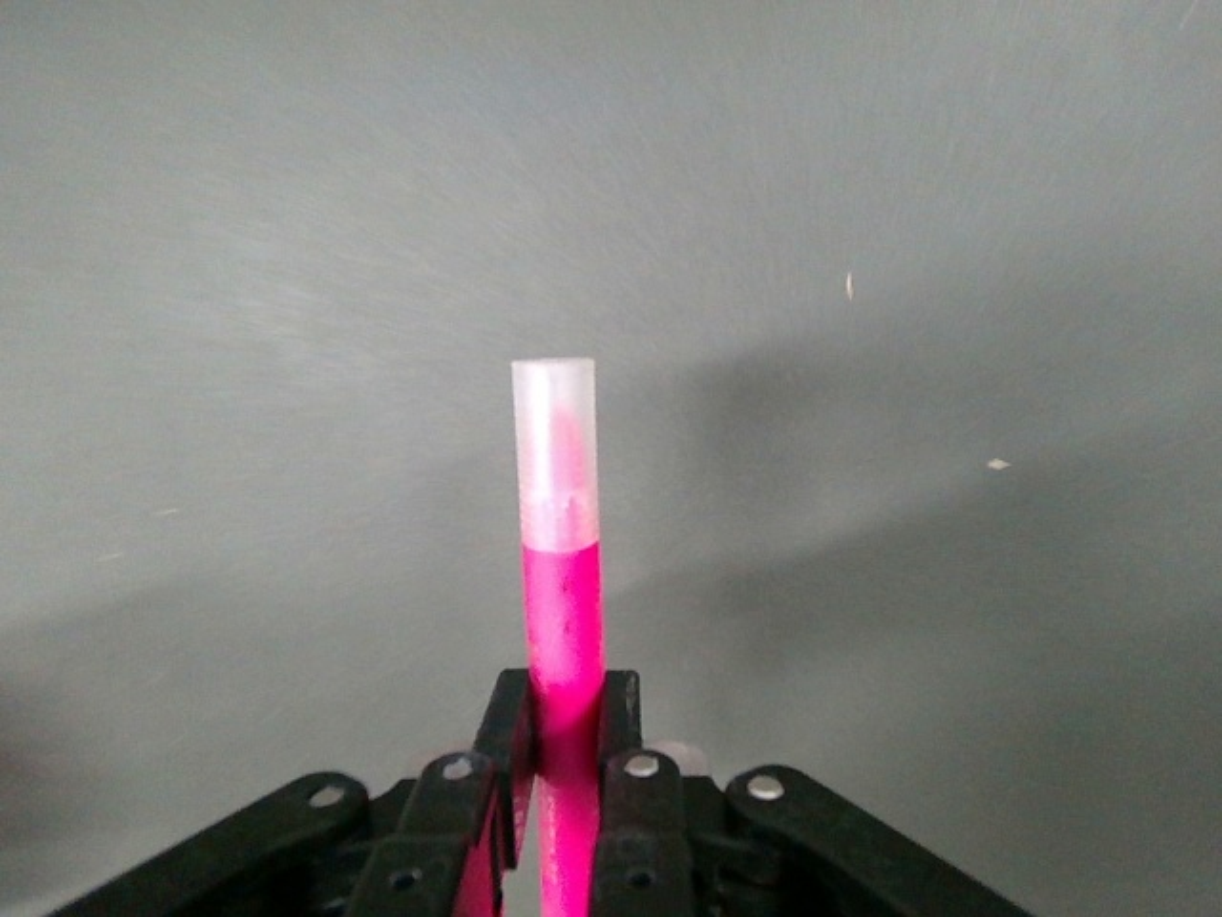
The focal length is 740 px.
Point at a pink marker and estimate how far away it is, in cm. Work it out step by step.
Position in the image: (554, 390)
Edge pixels: (528, 639), (603, 636)
Size in the image = sqrt((603 - 528)^2 + (639 - 636)^2) = 75 px
Real size: about 1.5 cm
Distance from the camera = focal length * real size / size in the image = 740 * 1.5 / 75 = 14.8 cm
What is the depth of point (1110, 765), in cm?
24.5
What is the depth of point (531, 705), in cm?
15.1
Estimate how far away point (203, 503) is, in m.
0.240
